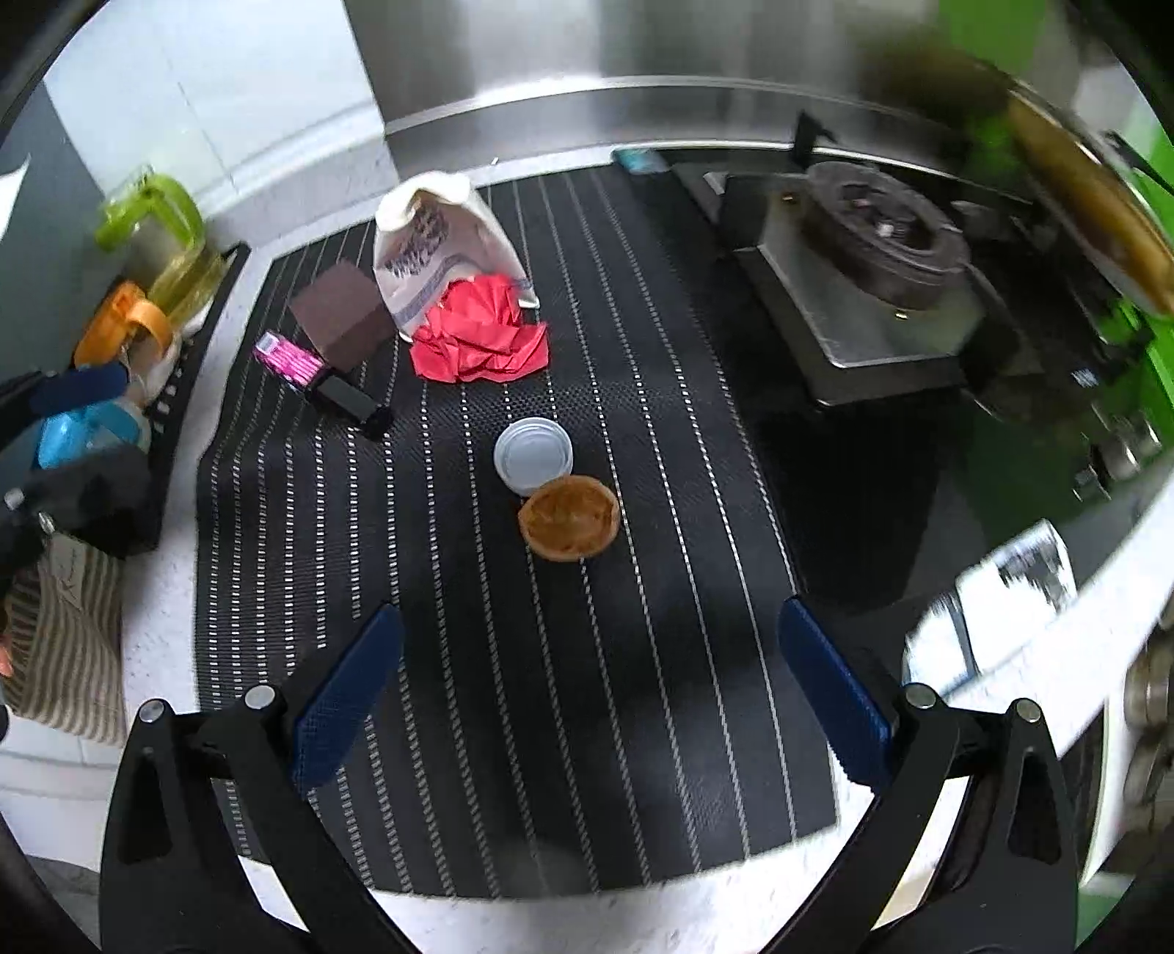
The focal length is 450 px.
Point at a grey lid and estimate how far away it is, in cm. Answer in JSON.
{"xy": [533, 452], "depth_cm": 18.6}
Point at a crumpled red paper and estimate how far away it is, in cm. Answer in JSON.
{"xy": [481, 337], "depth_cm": 18.1}
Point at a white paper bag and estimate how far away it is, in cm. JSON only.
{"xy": [433, 241], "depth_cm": 19.0}
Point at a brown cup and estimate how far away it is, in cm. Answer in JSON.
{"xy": [571, 517], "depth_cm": 17.5}
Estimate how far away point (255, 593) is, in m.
0.177
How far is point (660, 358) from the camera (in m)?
0.212
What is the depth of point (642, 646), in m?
0.161
